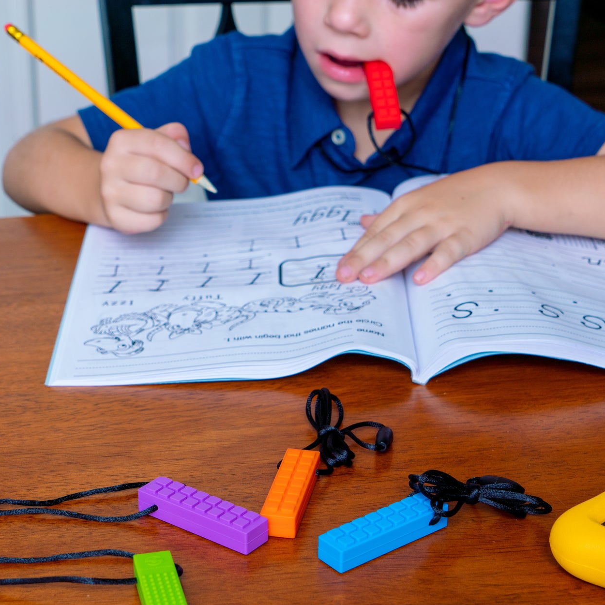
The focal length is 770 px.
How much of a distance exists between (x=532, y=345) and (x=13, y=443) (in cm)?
32

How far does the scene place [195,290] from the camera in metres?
0.59

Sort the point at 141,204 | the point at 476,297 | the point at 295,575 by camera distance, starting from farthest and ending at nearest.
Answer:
the point at 141,204
the point at 476,297
the point at 295,575

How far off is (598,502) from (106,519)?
228 millimetres

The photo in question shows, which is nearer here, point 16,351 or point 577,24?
point 16,351

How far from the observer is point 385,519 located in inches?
13.8

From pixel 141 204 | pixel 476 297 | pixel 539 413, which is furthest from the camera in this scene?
pixel 141 204

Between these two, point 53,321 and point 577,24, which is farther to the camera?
point 577,24

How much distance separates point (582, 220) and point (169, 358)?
1.33 feet

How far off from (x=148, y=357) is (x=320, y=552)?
0.21 meters

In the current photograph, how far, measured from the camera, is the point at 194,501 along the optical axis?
1.18 ft

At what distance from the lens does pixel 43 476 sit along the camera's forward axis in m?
0.39

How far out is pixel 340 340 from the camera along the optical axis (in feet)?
1.65

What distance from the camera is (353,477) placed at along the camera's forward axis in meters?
0.40

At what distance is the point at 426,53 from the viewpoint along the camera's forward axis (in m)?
0.87

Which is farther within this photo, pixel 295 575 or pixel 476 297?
pixel 476 297

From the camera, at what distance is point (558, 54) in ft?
3.36

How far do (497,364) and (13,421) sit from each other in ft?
1.01

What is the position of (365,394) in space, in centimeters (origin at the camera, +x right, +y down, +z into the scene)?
(4, 6, 48)

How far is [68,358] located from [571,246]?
1.44ft

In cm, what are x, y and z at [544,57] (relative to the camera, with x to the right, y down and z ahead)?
(34, -35, 109)

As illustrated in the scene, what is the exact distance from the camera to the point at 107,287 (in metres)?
0.60

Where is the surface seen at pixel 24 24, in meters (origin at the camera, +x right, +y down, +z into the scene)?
(-0.55, -0.55, 1.50)
